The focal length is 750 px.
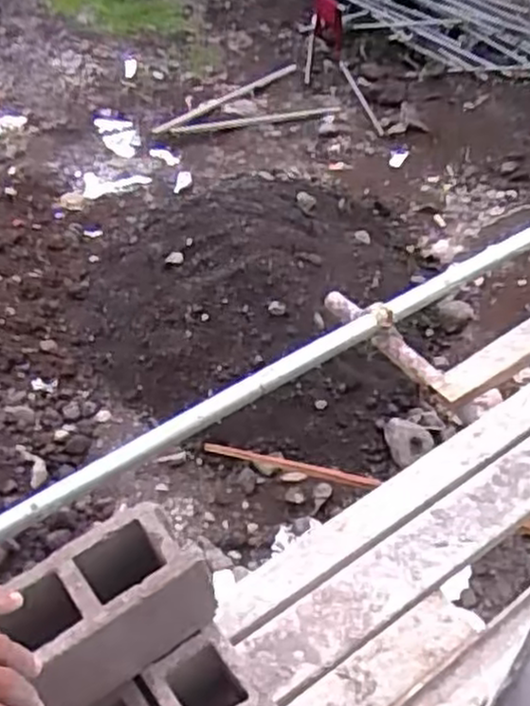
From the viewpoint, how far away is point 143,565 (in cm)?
97.0

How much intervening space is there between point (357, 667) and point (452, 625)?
0.613ft

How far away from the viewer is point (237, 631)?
1.270 metres

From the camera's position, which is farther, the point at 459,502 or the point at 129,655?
the point at 459,502

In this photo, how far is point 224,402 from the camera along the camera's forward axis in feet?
5.334

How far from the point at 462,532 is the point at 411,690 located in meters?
0.312

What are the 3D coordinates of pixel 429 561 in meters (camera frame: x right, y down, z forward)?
(0.303, 0.384, 1.341)

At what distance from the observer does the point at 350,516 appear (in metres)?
1.433

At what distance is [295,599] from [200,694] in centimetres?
23.3

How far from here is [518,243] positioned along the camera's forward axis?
189.9 centimetres

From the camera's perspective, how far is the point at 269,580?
1341 mm

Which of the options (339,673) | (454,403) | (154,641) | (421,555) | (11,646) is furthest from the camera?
(454,403)

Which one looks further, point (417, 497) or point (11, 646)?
point (417, 497)

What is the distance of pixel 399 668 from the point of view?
121.5 cm

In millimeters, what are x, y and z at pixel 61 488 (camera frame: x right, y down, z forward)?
(-415, 278, 1518)

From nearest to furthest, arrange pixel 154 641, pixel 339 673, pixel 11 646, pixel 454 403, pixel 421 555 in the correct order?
pixel 11 646 < pixel 154 641 < pixel 339 673 < pixel 421 555 < pixel 454 403

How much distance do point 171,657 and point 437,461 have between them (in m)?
0.705

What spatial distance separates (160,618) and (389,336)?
1.015 meters

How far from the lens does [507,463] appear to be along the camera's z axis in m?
1.467

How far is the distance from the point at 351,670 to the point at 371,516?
0.998 ft

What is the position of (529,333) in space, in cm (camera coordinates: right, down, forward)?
(61.5, -4.4, 173.1)

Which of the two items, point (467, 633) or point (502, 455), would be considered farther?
point (502, 455)

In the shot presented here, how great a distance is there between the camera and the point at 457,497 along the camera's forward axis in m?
1.416
